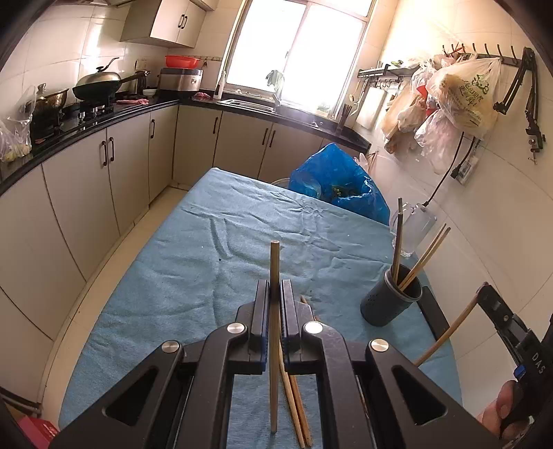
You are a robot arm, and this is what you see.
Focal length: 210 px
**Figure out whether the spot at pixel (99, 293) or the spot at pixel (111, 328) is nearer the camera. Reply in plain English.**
Between the spot at pixel (111, 328) and the spot at pixel (99, 293), the lens is nearest to the spot at pixel (111, 328).

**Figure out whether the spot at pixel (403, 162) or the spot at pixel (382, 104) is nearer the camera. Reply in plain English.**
Between the spot at pixel (382, 104) and the spot at pixel (403, 162), the lens is nearest to the spot at pixel (403, 162).

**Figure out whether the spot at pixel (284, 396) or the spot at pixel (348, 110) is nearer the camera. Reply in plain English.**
Between the spot at pixel (348, 110) and the spot at pixel (284, 396), the lens is nearest to the spot at pixel (284, 396).

